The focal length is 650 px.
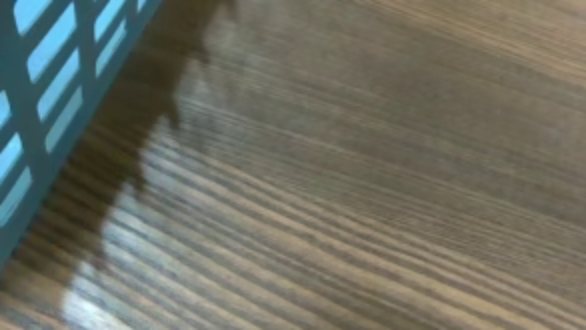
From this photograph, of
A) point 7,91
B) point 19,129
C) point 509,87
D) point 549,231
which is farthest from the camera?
point 509,87

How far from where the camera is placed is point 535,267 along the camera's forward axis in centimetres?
28.3

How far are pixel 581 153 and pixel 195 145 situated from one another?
0.187m

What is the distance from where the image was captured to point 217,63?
32.0 cm

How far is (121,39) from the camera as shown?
0.266m

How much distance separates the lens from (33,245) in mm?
267

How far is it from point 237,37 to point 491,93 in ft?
0.436

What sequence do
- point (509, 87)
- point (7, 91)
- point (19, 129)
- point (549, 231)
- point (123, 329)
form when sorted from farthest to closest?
1. point (509, 87)
2. point (549, 231)
3. point (123, 329)
4. point (19, 129)
5. point (7, 91)

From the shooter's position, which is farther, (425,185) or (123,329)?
(425,185)

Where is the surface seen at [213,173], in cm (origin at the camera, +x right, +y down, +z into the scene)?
(-3.5, 0.3, 29.1)

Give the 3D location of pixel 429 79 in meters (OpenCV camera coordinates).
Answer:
(0.070, -0.044, 0.329)

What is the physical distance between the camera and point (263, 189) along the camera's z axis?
289 millimetres

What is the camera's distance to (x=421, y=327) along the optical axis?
266mm

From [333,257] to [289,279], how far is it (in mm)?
21

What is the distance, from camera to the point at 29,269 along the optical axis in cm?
26.2

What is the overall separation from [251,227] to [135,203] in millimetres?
50

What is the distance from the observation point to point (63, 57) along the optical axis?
0.211m

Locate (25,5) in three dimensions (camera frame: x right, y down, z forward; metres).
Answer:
(-0.070, -0.042, 0.170)

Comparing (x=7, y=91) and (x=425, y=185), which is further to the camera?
(x=425, y=185)

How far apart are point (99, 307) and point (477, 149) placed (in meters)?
0.183

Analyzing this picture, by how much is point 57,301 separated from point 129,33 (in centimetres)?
11.2

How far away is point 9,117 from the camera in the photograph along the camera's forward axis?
0.626 ft

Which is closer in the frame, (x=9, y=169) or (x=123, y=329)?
(x=9, y=169)
